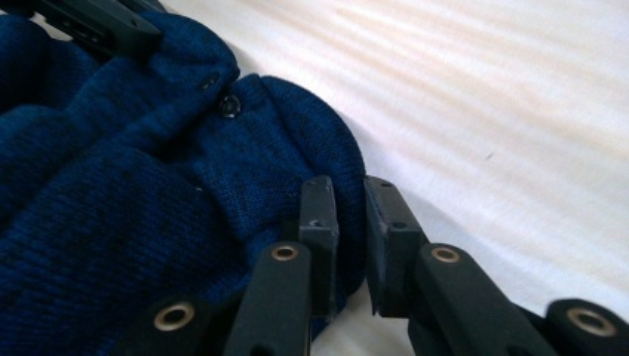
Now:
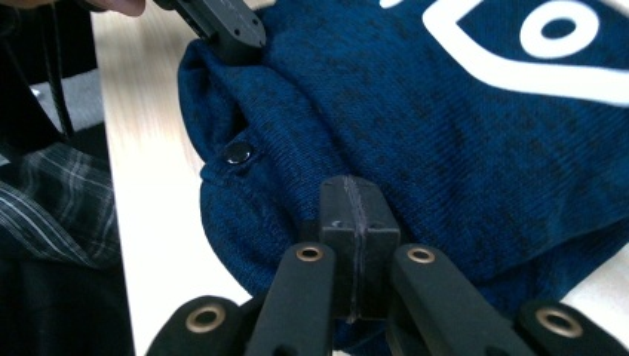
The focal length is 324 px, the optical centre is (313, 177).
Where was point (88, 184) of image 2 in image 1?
out of view
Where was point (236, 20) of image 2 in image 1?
moved
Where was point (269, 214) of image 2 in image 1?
moved
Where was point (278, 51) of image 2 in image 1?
moved
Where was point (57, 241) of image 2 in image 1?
out of view
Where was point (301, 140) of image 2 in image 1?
moved
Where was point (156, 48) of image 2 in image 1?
out of view
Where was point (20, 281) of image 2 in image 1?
out of view
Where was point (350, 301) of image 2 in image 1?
on the gripper
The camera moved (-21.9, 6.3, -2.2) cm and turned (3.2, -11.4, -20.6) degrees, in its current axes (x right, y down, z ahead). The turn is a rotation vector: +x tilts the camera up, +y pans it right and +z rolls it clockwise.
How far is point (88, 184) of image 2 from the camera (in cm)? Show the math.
Same point in image 1: out of view, so can't triangulate
Estimated depth ≈ 28.3 cm
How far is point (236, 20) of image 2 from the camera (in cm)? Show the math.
Same point in image 1: it moved, so can't triangulate
Estimated depth ≈ 14.7 cm
